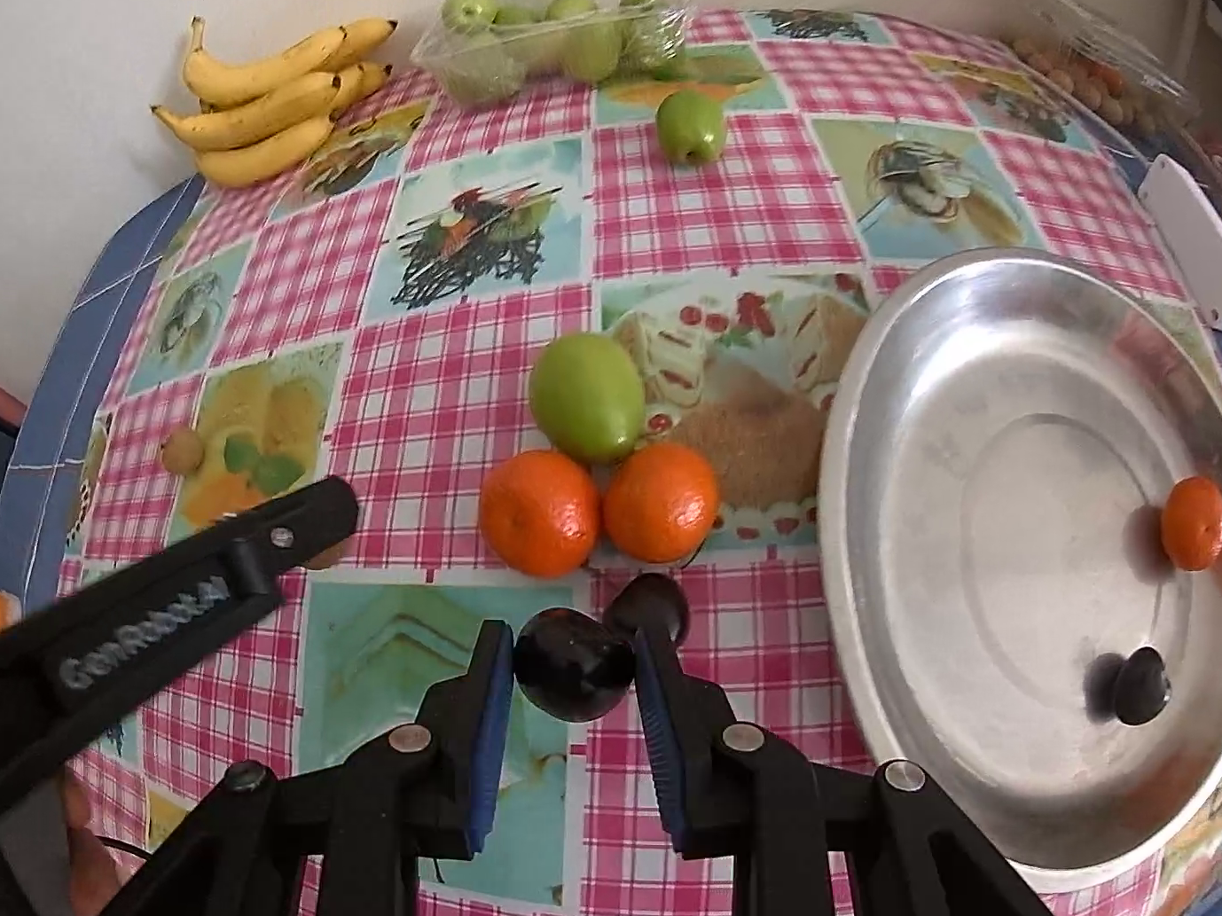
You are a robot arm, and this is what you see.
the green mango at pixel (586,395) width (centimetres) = 3.9
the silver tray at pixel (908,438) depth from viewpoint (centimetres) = 16.6
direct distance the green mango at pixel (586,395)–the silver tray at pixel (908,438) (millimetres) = 116
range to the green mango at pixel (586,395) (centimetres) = 16.9
